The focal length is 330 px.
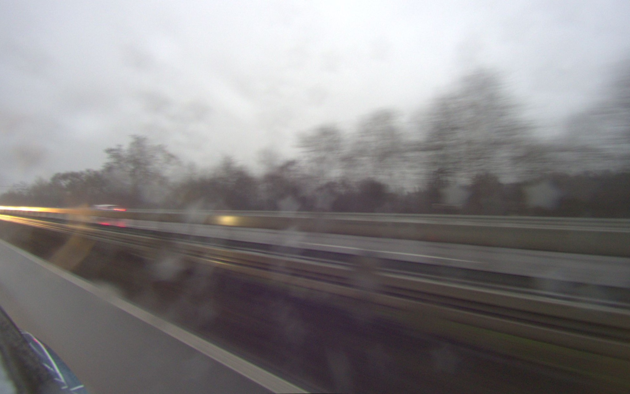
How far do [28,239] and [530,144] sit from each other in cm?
2369

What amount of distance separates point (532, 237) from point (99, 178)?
65941 millimetres

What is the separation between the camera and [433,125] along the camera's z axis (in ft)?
71.7

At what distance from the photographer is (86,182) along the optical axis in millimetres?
61437

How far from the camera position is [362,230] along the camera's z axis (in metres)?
3.64

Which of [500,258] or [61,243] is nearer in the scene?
[500,258]

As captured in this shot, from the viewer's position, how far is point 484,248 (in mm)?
2811

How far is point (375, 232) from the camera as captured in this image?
3541 millimetres

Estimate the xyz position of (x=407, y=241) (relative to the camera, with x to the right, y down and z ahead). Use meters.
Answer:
(0.99, 0.45, 3.32)

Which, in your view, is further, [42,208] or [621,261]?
[42,208]

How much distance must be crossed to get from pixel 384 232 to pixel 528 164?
18269mm

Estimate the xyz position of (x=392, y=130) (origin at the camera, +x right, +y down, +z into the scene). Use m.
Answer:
(6.05, -4.66, 23.90)

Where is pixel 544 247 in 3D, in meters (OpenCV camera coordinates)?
(1.85, 0.40, 2.58)

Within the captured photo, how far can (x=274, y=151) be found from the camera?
135ft

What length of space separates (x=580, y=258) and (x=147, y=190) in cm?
5155

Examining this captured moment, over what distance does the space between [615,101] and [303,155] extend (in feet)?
60.9

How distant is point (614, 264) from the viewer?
7.59ft

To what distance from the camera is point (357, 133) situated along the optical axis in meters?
24.8

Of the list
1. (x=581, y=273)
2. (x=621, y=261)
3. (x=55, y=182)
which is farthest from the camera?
(x=55, y=182)

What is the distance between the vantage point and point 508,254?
274cm

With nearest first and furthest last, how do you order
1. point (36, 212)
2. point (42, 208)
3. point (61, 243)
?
point (61, 243)
point (42, 208)
point (36, 212)

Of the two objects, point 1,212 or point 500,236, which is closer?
point 500,236

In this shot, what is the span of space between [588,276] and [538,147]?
58.7 ft
